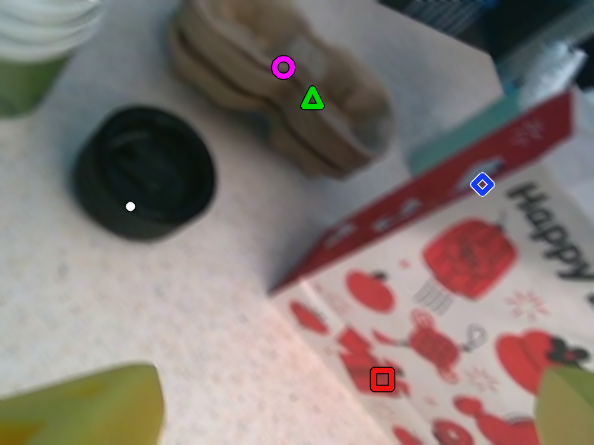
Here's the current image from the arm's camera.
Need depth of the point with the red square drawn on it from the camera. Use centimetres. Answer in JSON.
{"value_cm": 41.0}
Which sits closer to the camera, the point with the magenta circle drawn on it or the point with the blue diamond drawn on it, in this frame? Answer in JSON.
{"value": "point with the blue diamond drawn on it"}
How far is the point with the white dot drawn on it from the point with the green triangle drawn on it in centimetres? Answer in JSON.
{"value_cm": 16.9}
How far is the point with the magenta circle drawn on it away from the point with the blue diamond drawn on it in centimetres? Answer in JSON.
{"value_cm": 20.5}
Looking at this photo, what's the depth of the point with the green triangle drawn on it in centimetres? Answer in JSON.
{"value_cm": 41.5}
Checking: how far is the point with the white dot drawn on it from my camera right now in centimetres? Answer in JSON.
{"value_cm": 33.8}
